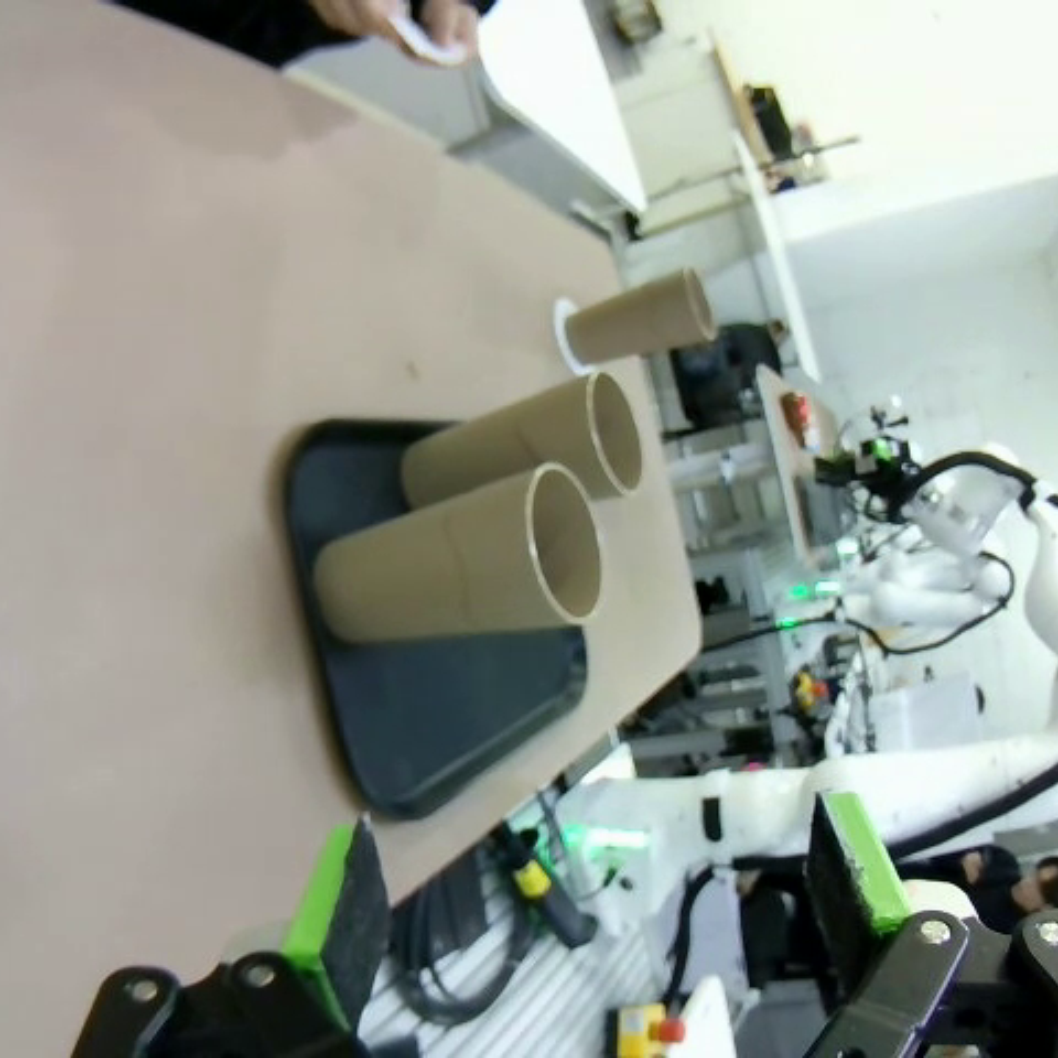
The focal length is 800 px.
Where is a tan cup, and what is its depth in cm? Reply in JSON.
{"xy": [501, 556], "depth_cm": 39.2}
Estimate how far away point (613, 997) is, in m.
0.984
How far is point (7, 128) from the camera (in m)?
0.312
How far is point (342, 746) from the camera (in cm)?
45.3
